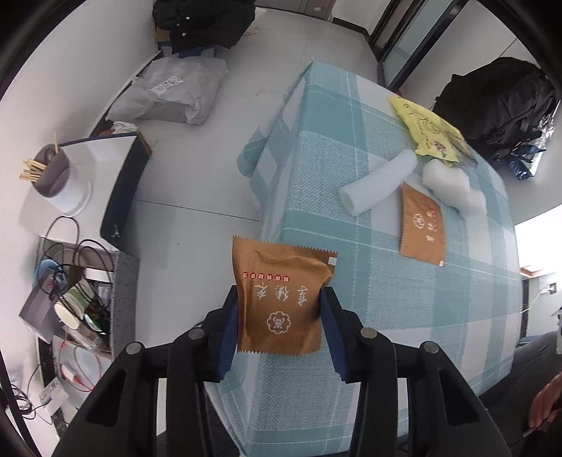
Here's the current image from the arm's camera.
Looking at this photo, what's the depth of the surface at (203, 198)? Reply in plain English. The distance from the camera to the surface at (203, 198) comes out to 0.563 meters.
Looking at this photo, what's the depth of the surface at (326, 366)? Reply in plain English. The distance from the camera to the surface at (326, 366) comes out to 0.116 meters.
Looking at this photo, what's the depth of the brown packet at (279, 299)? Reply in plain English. The distance from the camera to the brown packet at (279, 299) comes out to 0.108 meters.
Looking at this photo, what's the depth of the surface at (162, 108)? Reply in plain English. The distance from the camera to the surface at (162, 108) comes out to 0.518 meters.
